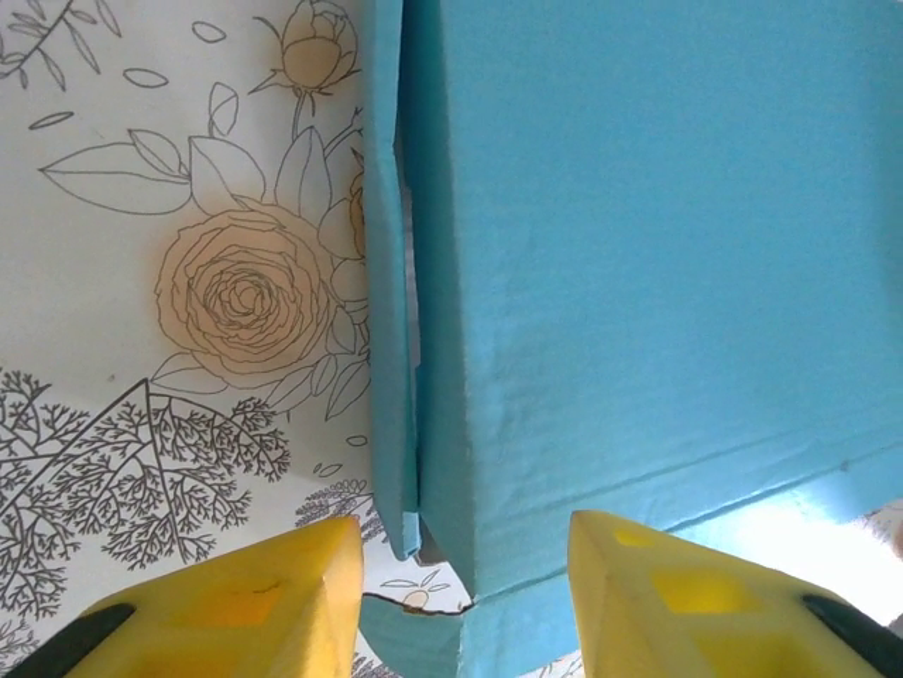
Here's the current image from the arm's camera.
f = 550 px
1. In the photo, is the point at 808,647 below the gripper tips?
yes
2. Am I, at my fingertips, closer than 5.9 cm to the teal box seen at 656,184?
no
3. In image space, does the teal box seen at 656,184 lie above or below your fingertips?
above
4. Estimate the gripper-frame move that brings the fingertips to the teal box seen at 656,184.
right 4.5 cm, then up 4.9 cm, then forward 6.2 cm
